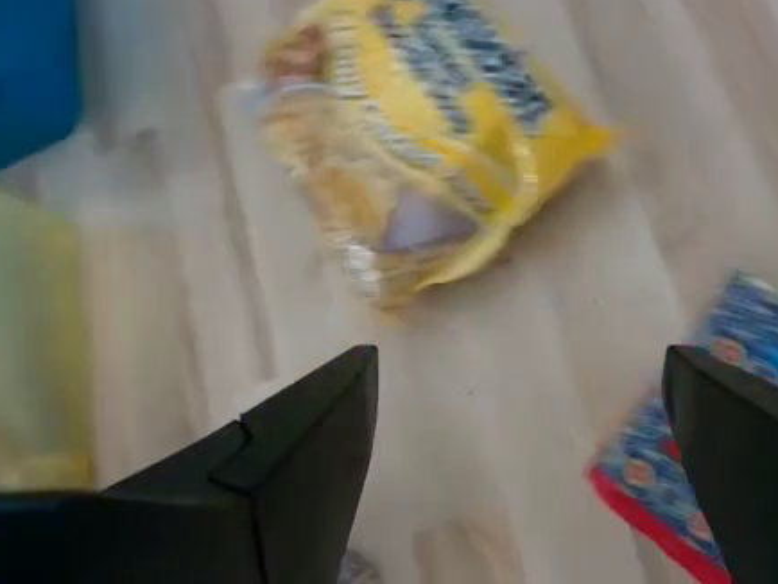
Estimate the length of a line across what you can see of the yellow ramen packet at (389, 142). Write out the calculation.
Real size ≈ 9.9 cm
Opposite edges: (314, 210), (506, 38)
Apparent size = √((506 - 314)² + (210 - 38)²) = 258 px
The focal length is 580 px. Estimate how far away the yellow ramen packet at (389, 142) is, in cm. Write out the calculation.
Distance = focal length · real size / apparent size = 580 · 9.9 / 258 = 22.3 cm
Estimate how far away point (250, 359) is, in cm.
27.5
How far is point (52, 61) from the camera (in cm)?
31.9
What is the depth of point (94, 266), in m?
0.316
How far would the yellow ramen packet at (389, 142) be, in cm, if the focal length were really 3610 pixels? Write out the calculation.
Distance = focal length · real size / apparent size = 3610 · 9.9 / 258 = 138.5 cm
